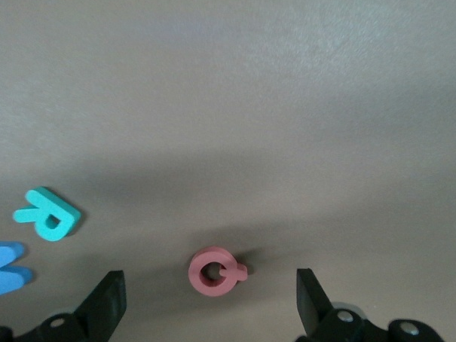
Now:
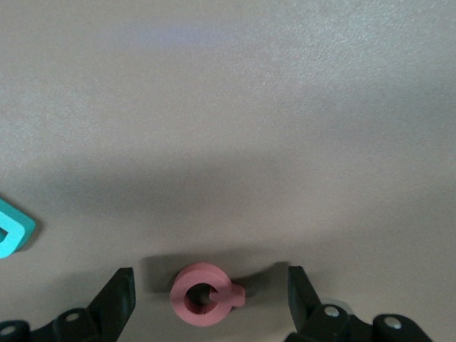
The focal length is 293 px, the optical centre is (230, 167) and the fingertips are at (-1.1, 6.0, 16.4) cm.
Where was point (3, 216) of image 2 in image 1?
[56, 208]
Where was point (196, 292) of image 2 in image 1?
[209, 268]
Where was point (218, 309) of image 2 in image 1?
[227, 283]
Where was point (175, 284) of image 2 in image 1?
[192, 262]
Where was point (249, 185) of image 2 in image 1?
[252, 177]
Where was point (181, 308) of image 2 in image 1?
[197, 282]
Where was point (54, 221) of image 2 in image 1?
[95, 212]
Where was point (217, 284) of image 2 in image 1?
[226, 263]
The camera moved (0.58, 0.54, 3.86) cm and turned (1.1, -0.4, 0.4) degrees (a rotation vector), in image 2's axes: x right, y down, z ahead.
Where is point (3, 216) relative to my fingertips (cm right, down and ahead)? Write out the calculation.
Match in image 1: (56, 208)
Lens distortion: small
Without the rotation = (56, 208) rotated by (-1.1, 0.4, -0.4) degrees = (59, 215)
Shift in x = 59 - 3 = 56 px
Pixels from centre = 59 - 230 = -171 px
Depth = (focal length · move right - pixels from centre · move ahead) / shift = (293 · 0.58 - (-171) · 3.86) / 56 = (169.94 - (-660.06)) / 56 = 830 / 56 = 14.8 cm
Right of the camera ≈ -11.7 cm
Down from the camera ≈ 2.5 cm
Offset = (right, down, depth) - fingertips = (-11.7, 2.5, 14.8) - (-1.1, 6.0, 16.4) = (-10.6, -3.5, -1.6) cm
Between the fingers? no
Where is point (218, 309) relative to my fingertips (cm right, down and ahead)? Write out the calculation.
Match in image 1: (227, 283)
Lens distortion: small, but the point shifts too little to triangulate reliably
Depth by eye ≈ 15.3 cm
Right of the camera = (x - centre x) · depth / focal length = (218 - 230) · 15.3 / 293 = -0.6 cm
Down from the camera = (y - centre y) · depth / focal length = (309 - 167) · 15.3 / 293 = 7.4 cm
Offset = (right, down, depth) - fingertips = (-0.6, 7.4, 15.3) - (-1.1, 6.0, 16.4) = (0.5, 1.4, -1.1) cm
Between the fingers? maybe
